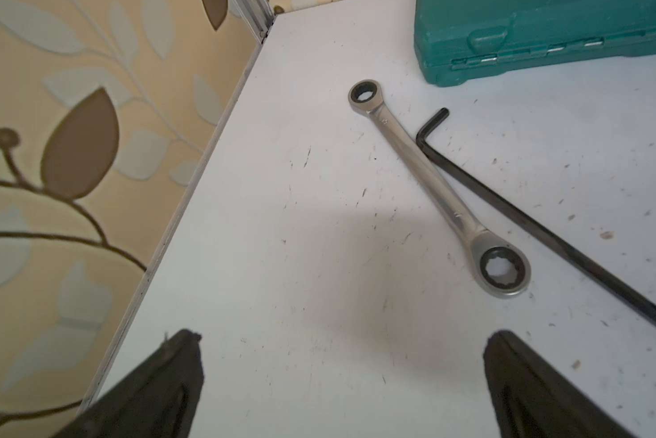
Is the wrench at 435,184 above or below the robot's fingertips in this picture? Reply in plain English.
The wrench at 435,184 appears above the robot's fingertips in the picture.

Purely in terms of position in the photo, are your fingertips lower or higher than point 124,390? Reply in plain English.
In the photo, the fingertips appear higher than point 124,390.

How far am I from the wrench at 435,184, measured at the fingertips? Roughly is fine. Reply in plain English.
The gap between the jaw tips and the wrench at 435,184 is about 16cm.

